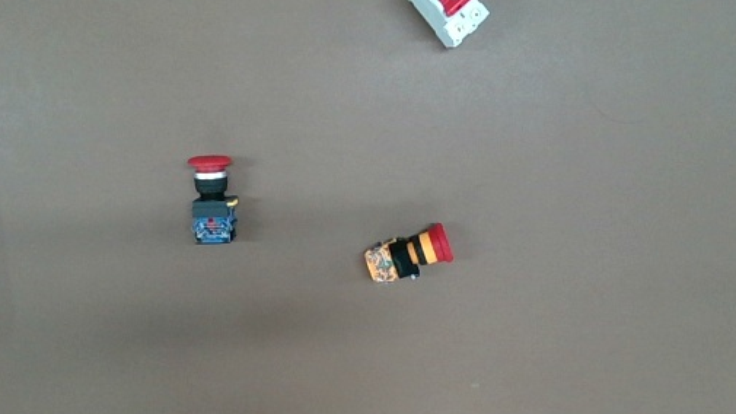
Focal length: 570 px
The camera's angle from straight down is 8°.
